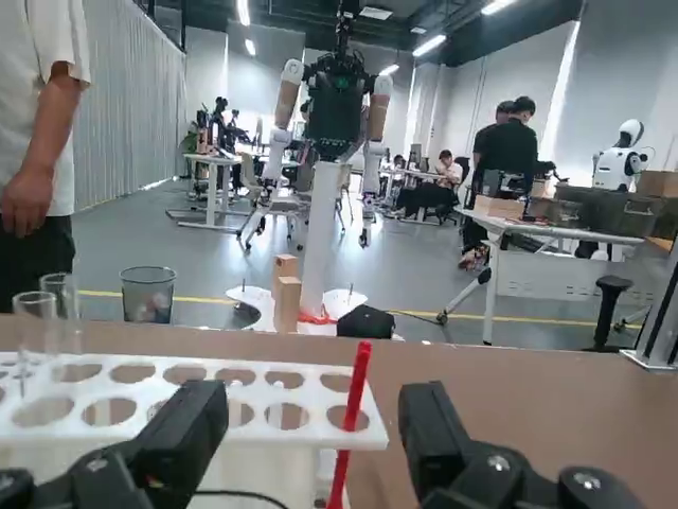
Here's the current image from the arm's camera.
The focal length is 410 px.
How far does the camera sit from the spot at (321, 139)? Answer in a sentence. The camera's distance to the spot at (321, 139) comes out to 6.2ft.
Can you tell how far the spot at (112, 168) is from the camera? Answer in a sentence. By my estimate, the spot at (112, 168) is 16.9ft from the camera.
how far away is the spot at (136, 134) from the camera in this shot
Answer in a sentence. The camera is separated from the spot at (136, 134) by 19.1ft.
